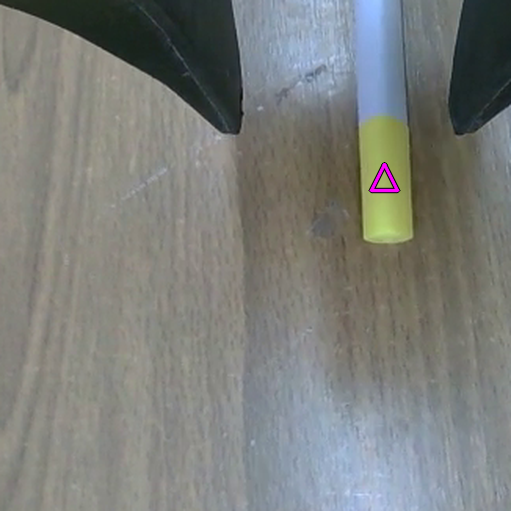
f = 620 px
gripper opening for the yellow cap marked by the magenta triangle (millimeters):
12
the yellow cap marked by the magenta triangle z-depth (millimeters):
153
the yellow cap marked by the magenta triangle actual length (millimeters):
32
